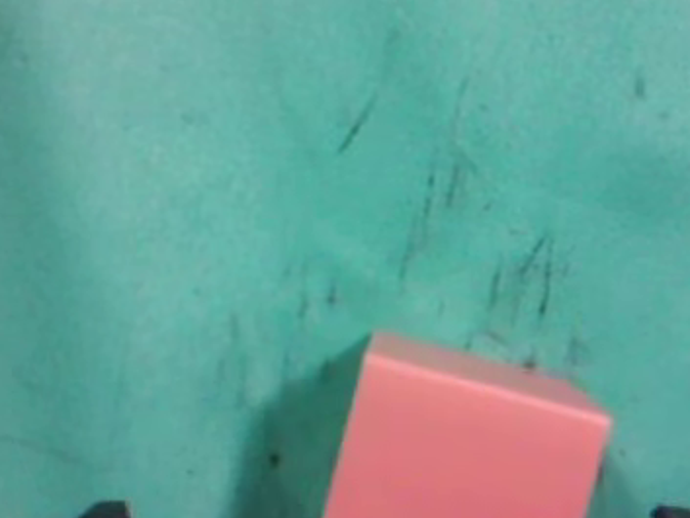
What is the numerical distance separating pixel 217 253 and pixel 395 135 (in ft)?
0.107

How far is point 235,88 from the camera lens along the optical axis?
149 mm

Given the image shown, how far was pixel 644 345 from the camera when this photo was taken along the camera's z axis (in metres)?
0.145

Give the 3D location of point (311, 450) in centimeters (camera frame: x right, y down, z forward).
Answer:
(-0.5, 3.0, 14.7)

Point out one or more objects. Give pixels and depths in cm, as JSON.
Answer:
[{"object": "cube block", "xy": [458, 491], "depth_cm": 11.7}]

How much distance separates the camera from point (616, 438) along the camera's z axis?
0.145 m

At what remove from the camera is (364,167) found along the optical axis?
14.8 centimetres

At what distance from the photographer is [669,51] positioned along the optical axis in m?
0.145

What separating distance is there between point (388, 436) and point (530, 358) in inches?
1.45

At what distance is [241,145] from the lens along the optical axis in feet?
0.489

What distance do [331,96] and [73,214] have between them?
0.142 feet

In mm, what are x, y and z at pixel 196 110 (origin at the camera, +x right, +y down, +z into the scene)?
(-23, -23, 149)

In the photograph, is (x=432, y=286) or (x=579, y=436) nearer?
(x=579, y=436)

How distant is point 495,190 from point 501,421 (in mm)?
43

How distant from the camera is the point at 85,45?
0.494 ft

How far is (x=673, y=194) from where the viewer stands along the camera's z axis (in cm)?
14.5

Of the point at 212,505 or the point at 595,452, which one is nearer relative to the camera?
the point at 595,452
